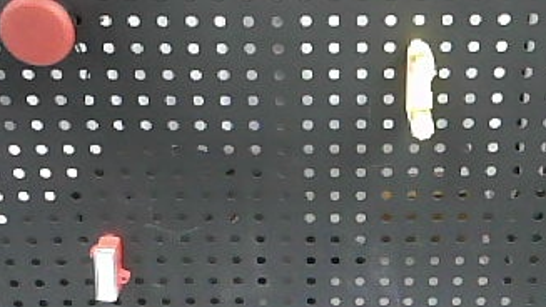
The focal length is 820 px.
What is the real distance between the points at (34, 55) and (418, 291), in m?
0.271
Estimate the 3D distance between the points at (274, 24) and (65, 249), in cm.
19.7
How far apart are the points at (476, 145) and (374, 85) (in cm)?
7.1
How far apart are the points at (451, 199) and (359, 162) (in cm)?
6.1
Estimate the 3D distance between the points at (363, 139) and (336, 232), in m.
0.065
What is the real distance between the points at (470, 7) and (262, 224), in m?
0.182
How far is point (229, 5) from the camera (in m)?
0.448
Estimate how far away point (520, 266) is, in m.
0.522
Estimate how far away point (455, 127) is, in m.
0.483
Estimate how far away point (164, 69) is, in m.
0.465
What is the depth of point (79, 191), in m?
0.500
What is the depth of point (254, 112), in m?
0.480
